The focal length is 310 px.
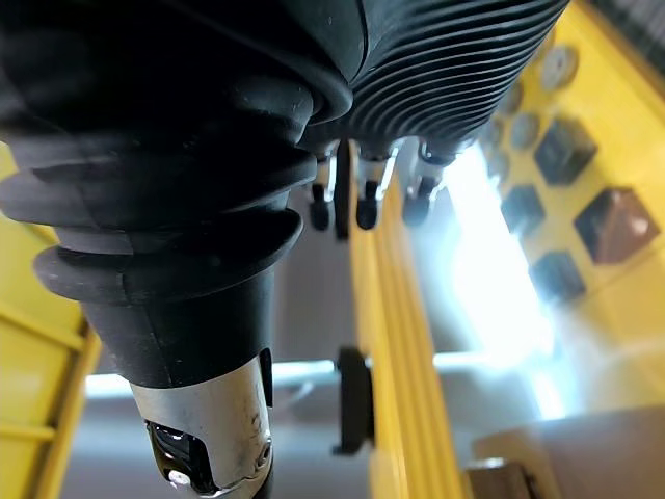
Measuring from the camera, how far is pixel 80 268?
0.205 ft

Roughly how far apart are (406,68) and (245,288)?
0.07 meters

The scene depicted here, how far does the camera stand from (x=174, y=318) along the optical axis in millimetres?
70

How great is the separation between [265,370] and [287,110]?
7.4 centimetres

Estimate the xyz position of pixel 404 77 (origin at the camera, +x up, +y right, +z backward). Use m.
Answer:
(0.052, 0.023, -0.090)

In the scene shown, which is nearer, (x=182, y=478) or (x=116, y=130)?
(x=116, y=130)

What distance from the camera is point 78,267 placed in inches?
2.46

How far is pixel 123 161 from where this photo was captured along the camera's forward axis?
0.05 meters

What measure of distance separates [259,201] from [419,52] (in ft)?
0.19

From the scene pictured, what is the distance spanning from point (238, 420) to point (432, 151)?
0.12 meters

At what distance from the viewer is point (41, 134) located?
5.0 cm

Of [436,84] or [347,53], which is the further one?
[436,84]

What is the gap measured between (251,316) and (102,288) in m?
0.03

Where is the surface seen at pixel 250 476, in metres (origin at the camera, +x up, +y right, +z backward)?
(-0.068, -0.023, -0.098)

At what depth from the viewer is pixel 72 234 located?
6.1 cm

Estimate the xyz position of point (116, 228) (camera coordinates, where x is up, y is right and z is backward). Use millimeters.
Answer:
(6, -38, -58)

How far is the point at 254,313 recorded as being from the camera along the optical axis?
0.268ft

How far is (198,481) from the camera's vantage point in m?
0.09

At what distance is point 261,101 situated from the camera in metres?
0.06

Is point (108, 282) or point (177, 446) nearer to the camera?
point (108, 282)
